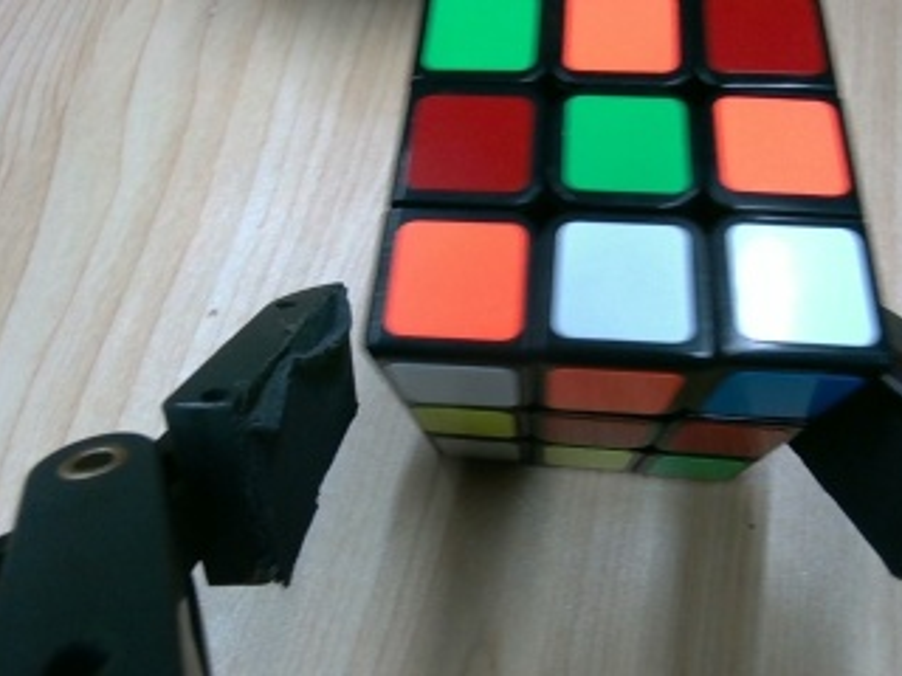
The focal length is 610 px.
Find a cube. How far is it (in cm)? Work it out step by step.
Position in the image: (621, 139)
Edges: (381, 240), (866, 240)
Size in the image = 866 − 381 = 485 px
Actual size ≈ 5.0 cm
Depth = focal length × actual size / size in the image = 610 × 5.0 / 485 = 6.3 cm
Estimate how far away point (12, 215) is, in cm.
14.0
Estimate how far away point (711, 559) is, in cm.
10.7
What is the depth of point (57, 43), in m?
0.16
